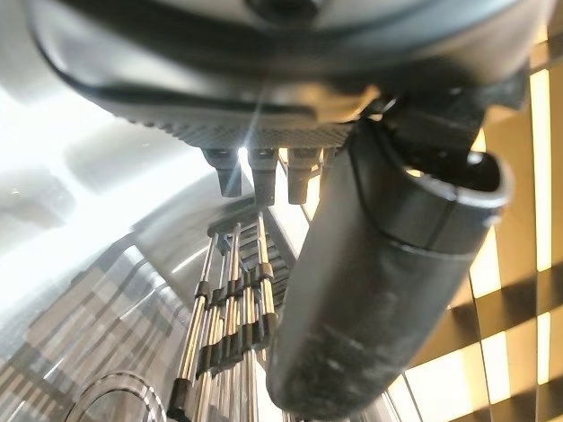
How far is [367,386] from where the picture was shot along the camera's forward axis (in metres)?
0.066

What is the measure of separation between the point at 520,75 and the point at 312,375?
80 millimetres

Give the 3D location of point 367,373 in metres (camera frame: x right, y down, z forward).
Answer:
(0.021, 0.040, 0.064)

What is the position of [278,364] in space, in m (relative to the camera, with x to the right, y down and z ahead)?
(-0.001, 0.046, 0.079)

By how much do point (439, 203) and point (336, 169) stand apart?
0.022 metres

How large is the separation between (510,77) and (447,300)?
0.148ft

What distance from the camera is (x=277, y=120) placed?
6.3 centimetres

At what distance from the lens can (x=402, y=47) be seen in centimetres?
4.4

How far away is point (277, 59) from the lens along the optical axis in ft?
0.154

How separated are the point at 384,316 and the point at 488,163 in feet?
0.126

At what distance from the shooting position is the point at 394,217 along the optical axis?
0.164 feet

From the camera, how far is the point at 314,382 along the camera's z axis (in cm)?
7.1

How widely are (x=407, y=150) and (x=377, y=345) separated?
0.044 metres

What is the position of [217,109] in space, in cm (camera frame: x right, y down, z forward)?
(-1.4, -2.1, 5.9)

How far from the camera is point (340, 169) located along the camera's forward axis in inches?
2.31

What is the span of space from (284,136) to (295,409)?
0.079 meters

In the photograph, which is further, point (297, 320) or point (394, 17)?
point (297, 320)

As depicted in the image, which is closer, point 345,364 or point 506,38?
point 506,38

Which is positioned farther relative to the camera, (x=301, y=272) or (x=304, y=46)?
(x=301, y=272)

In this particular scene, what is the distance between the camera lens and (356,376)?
65 mm

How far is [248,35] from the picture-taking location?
0.044m
